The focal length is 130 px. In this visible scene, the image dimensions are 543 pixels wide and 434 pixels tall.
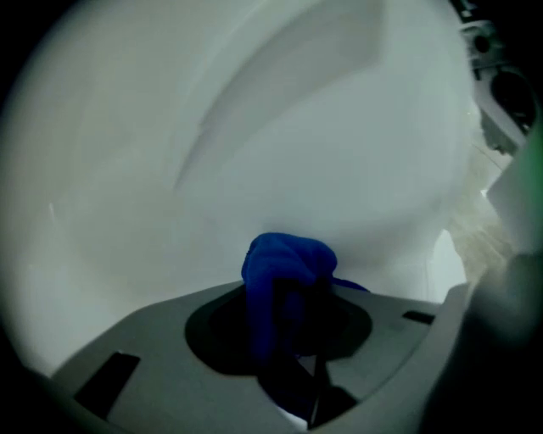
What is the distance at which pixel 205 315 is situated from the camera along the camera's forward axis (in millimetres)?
45

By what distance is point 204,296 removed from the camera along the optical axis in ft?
0.203

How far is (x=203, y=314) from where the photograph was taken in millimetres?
46

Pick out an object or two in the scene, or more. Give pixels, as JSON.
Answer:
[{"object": "bunched blue cloth", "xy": [287, 264]}, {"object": "water dispenser cabinet", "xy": [279, 143]}]

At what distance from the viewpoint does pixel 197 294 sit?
0.204 ft

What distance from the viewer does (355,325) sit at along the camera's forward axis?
37 millimetres

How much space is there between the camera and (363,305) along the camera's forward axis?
0.047 m

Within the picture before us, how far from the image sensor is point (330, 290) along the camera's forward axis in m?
0.069
